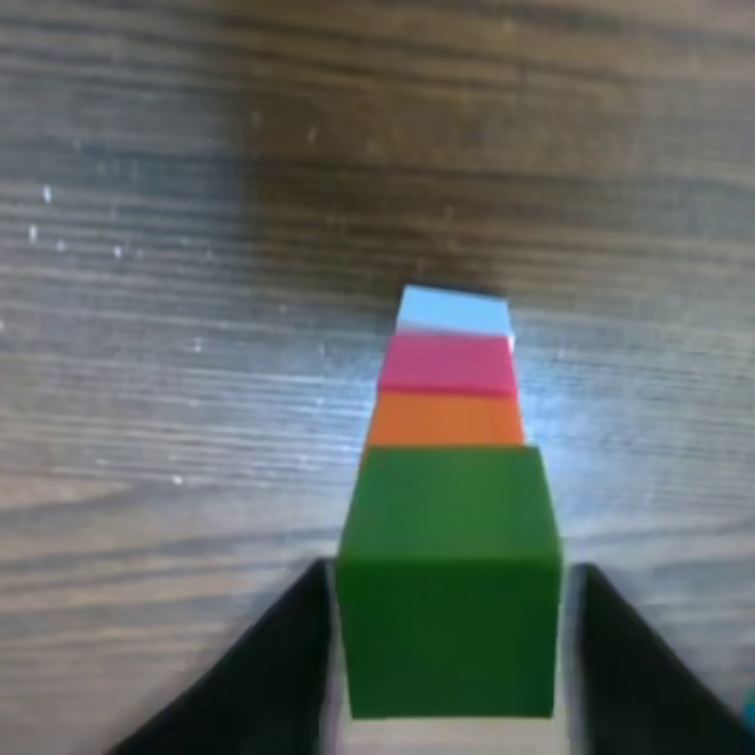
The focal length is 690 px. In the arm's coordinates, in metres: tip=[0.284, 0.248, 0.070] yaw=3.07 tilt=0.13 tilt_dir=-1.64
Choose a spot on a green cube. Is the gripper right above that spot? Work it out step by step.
Green cube: at (449, 571)
Going straight down, the gripper lands at: (451, 595)
Error right in the picture ≈ 0.000 m
Error up in the picture ≈ 0.014 m
Picture right, in the arm's axes = (cos(yaw), sin(yaw)) = (cos(3.07), sin(3.07)) = (-0.997, 0.072)
Picture up, in the arm's axes = (-sin(yaw), cos(yaw)) = (-0.072, -0.997)
Move = error right × picture right + error up × picture up = 0.000 × (-0.997, 0.072) + 0.014 × (-0.072, -0.997) = (-0.001, -0.014) m
Target = tip + move = (0.284, 0.248) + (-0.001, -0.014) = (0.283, 0.234) m
Distance to move = √((-0.001)² + (-0.014)²) = 0.014 m
Lined up (within 0.02 m)? 0.014 < 0.02, so yes
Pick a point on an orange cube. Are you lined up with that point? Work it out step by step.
Orange cube: at (445, 418)
Going straight down, the gripper lands at: (451, 595)
Error right in the picture ≈ -0.001 m
Error up in the picture ≈ 0.018 m
Picture right, in the arm's axes = (cos(yaw), sin(yaw)) = (cos(3.07), sin(3.07)) = (-0.997, 0.072)
Picture up, in the arm's axes = (-sin(yaw), cos(yaw)) = (-0.072, -0.997)
Move = error right × picture right + error up × picture up = -0.001 × (-0.997, 0.072) + 0.018 × (-0.072, -0.997) = (0.000, -0.018) m
Target = tip + move = (0.284, 0.248) + (0.000, -0.018) = (0.284, 0.230) m
Distance to move = √(0.000² + (-0.018)²) = 0.018 m
Lined up (within 0.02 m)? 0.018 < 0.02, so yes
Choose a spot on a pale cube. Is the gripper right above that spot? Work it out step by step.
Pale cube: at (456, 313)
Going straight down, the gripper lands at: (451, 595)
Error right in the picture ≈ -0.001 m
Error up in the picture ≈ 0.022 m
Picture right, in the arm's axes = (cos(yaw), sin(yaw)) = (cos(3.07), sin(3.07)) = (-0.997, 0.072)
Picture up, in the arm's axes = (-sin(yaw), cos(yaw)) = (-0.072, -0.997)
Move = error right × picture right + error up × picture up = -0.001 × (-0.997, 0.072) + 0.022 × (-0.072, -0.997) = (-0.001, -0.022) m
Target = tip + move = (0.284, 0.248) + (-0.001, -0.022) = (0.283, 0.226) m
Distance to move = √((-0.001)² + (-0.022)²) = 0.022 m
Lined up (within 0.02 m)? 0.022 ≥ 0.02, so no
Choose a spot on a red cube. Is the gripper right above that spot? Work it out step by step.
Red cube: at (449, 359)
Going straight down, the gripper lands at: (451, 595)
Error right in the picture ≈ -0.001 m
Error up in the picture ≈ 0.020 m
Picture right, in the arm's axes = (cos(yaw), sin(yaw)) = (cos(3.07), sin(3.07)) = (-0.997, 0.072)
Picture up, in the arm's axes = (-sin(yaw), cos(yaw)) = (-0.072, -0.997)
Move = error right × picture right + error up × picture up = -0.001 × (-0.997, 0.072) + 0.020 × (-0.072, -0.997) = (0.000, -0.020) m
Target = tip + move = (0.284, 0.248) + (0.000, -0.020) = (0.284, 0.228) m
Distance to move = √(0.000² + (-0.020)²) = 0.02000 m
Lined up (within 0.02 m)? 0.02000 ≥ 0.02, so no
